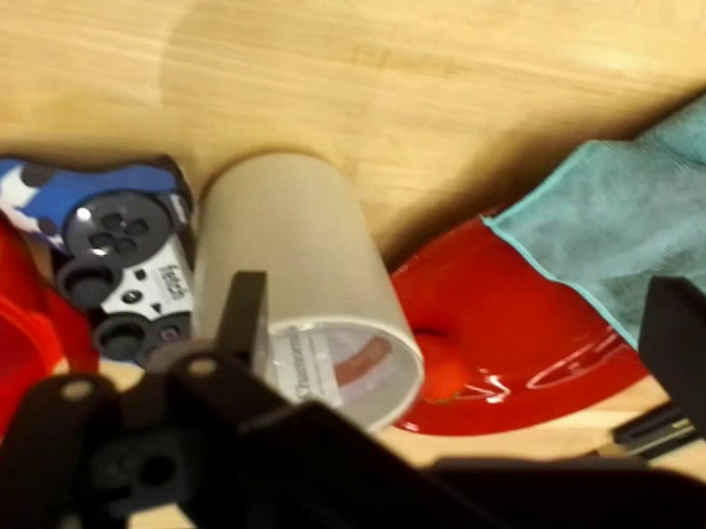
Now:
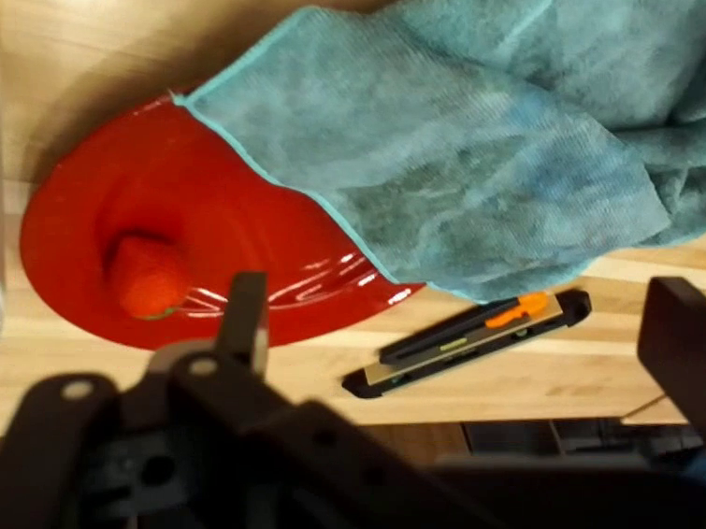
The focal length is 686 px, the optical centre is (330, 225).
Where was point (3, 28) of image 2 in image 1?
[356, 184]
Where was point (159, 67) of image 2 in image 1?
[461, 197]
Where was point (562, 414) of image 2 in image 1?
out of view
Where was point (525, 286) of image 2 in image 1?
out of view
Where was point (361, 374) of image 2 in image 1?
[595, 454]
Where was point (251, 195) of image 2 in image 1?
[516, 293]
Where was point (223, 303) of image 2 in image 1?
[482, 388]
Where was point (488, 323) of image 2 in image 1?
out of view
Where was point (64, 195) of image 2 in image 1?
hidden
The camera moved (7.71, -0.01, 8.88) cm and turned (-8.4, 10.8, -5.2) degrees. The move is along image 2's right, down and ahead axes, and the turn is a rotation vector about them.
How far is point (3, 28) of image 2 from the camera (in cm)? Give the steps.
Match in image 1: (356, 184)
Lens distortion: small
Corrected for the turn = (356, 184) rotated by (8.4, -10.8, 5.2) degrees = (233, 77)
Disparity in x = 233 - 3 = 230 px
Pixels from centre = 233 - 330 = -97 px
Depth = (focal length · move right - pixels from centre · move ahead) / disparity = (686 · 7.71 - (-97) · 8.88) / 230 = (5289.06 - (-861.36)) / 230 = 6150.42 / 230 = 26.7 cm
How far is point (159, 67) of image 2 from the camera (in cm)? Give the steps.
Match in image 1: (461, 197)
Lens distortion: small
Corrected for the turn = (461, 197) rotated by (8.4, -10.8, 5.2) degrees = (338, 102)
Disparity in x = 338 - 159 = 179 px
Pixels from centre = 338 - 330 = 8 px
Depth = (focal length · move right - pixels from centre · move ahead) / disparity = (686 · 7.71 - 8 · 8.88) / 179 = (5289.06 - 71.04) / 179 = 5218.02 / 179 = 29.2 cm
